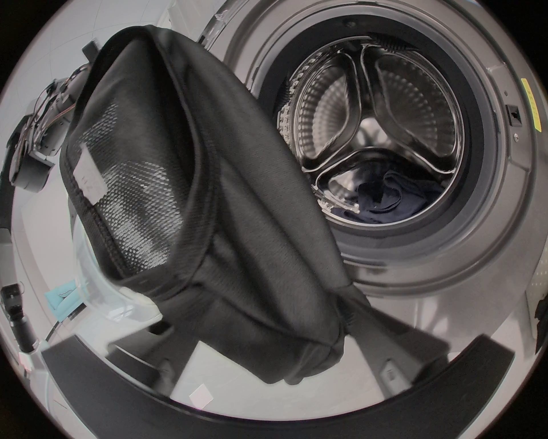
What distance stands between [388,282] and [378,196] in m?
0.251

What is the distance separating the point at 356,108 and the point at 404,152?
0.168 metres

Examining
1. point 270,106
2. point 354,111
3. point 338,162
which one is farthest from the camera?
point 338,162

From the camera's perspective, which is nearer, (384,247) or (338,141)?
(384,247)

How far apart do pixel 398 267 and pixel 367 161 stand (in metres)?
0.323

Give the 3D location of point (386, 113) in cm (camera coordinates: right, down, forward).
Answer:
(27.6, -25.8, 25.9)

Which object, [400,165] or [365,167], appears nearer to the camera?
[400,165]

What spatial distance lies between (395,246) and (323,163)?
0.360 metres

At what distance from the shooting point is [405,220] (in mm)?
191

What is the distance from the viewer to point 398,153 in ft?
0.970

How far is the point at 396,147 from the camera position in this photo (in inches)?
11.43

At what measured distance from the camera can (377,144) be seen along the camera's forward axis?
31.6 centimetres

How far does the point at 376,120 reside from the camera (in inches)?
11.09

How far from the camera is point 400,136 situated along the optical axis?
0.877ft

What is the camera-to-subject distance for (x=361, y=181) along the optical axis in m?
0.419

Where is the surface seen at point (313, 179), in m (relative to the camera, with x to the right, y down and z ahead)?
(0.138, -0.141, 0.503)

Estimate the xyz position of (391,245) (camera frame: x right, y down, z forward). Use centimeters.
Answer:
(16.2, 3.7, 17.1)

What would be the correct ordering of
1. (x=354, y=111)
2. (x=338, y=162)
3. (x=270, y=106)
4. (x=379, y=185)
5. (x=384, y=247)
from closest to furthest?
(x=384, y=247), (x=270, y=106), (x=354, y=111), (x=379, y=185), (x=338, y=162)

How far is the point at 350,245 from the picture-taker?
20.7 cm

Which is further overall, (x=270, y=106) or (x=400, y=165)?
(x=400, y=165)

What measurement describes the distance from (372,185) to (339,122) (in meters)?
0.202

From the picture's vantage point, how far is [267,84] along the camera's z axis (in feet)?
0.528

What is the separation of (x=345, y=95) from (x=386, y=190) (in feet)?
0.922
